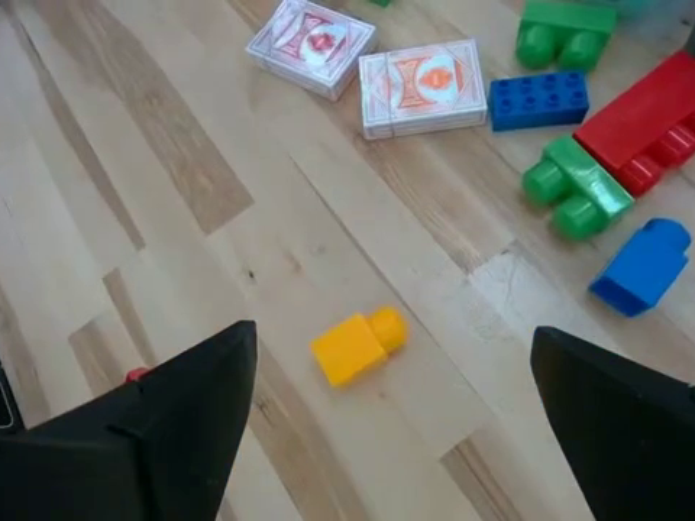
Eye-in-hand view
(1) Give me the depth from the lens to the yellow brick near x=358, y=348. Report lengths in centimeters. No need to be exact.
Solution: The yellow brick near x=358, y=348 sits about 29 cm away.
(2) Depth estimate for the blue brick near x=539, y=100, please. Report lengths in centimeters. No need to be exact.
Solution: I'd say 33 cm.
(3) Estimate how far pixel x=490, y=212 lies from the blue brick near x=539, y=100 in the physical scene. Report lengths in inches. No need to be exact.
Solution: About 3 in, straight-line.
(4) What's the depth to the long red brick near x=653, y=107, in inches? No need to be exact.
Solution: Roughly 12 in.
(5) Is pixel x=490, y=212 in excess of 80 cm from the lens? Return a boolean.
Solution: false
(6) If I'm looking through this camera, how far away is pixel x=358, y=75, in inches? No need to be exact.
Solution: 15 in from the camera.
